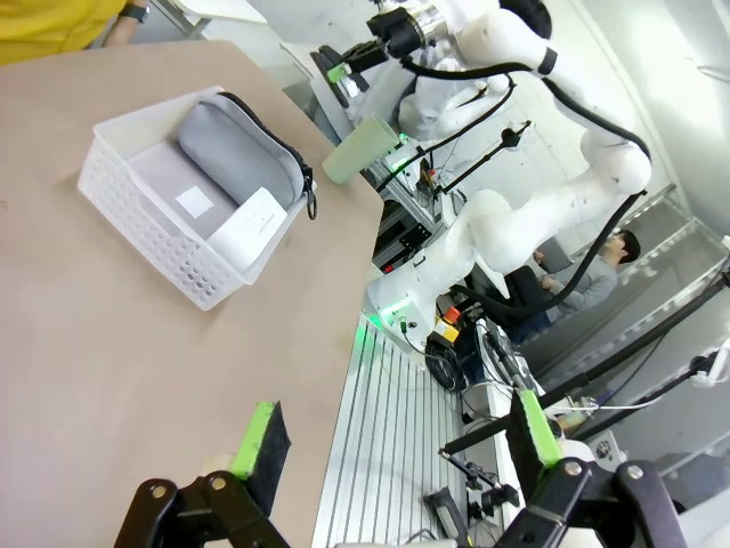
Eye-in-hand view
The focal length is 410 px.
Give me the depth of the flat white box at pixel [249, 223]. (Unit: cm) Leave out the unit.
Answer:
40.1
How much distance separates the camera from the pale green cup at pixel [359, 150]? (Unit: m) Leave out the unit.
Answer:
0.854
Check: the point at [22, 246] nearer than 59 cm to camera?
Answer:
yes
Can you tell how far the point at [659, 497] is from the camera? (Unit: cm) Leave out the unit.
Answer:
7.3
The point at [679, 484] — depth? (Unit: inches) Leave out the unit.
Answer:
69.5
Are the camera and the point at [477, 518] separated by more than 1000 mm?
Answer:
no
